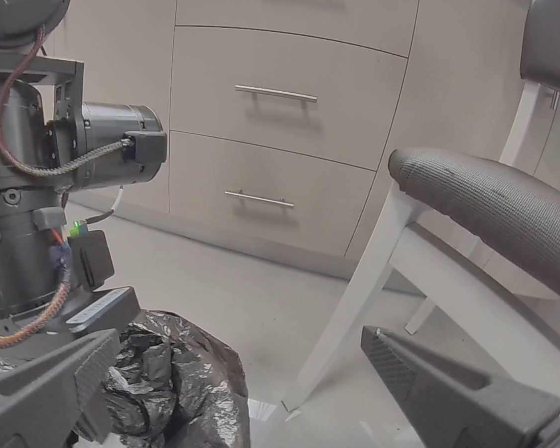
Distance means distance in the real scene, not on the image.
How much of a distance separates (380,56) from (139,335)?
542 mm

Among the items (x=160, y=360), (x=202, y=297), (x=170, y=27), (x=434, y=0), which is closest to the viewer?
(x=160, y=360)

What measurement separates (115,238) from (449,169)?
773 millimetres

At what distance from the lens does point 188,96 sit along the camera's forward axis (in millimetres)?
469

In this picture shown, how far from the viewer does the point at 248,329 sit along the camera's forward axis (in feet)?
1.746

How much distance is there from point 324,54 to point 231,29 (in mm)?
177

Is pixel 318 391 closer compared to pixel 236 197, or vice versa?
pixel 318 391

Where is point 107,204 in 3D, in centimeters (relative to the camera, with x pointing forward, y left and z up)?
(70.5, 54.6, 5.7)

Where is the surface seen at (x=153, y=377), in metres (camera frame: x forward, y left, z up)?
(0.197, 0.108, -0.142)

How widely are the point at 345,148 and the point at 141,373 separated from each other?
0.484 m

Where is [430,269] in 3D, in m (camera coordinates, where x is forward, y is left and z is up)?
(0.193, -0.119, -0.036)

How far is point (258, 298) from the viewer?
611 millimetres

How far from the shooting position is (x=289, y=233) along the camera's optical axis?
24.13 inches

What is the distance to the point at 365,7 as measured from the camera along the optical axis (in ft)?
1.162

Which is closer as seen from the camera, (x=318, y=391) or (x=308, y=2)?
(x=308, y=2)

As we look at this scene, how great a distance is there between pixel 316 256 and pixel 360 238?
0.479 feet

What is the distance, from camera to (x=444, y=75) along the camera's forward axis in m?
0.399

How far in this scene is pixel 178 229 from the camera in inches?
28.38

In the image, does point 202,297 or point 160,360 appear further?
point 202,297

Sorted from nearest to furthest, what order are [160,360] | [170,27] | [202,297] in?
[160,360] → [170,27] → [202,297]

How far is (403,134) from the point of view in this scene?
18.35 inches

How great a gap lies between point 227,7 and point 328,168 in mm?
369

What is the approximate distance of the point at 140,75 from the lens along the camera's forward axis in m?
0.448
